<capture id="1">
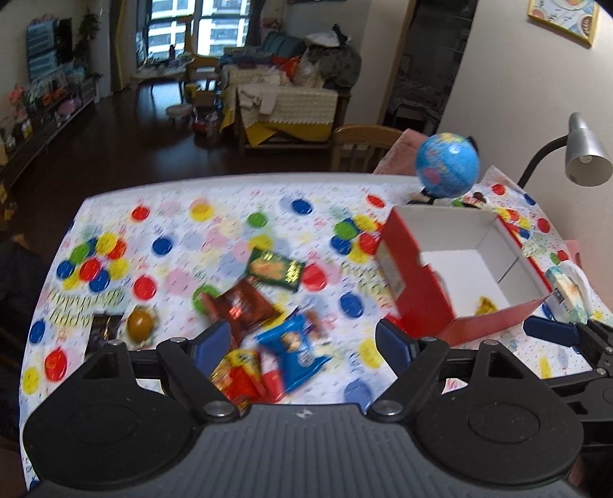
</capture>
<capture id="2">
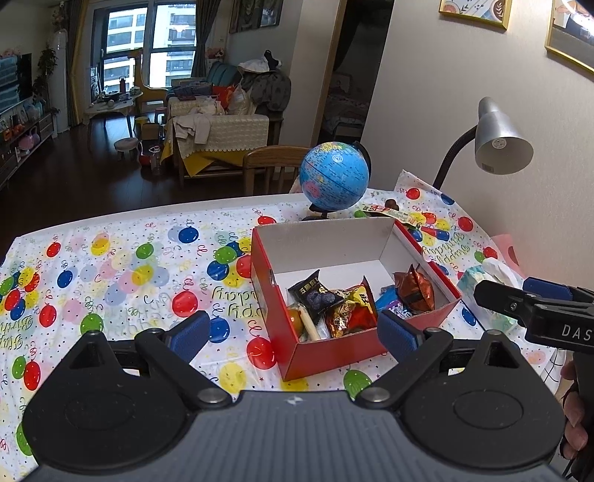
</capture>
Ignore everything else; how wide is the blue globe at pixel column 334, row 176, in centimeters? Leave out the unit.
13.5
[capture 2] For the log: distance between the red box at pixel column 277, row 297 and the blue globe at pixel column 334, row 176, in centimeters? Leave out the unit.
25.5
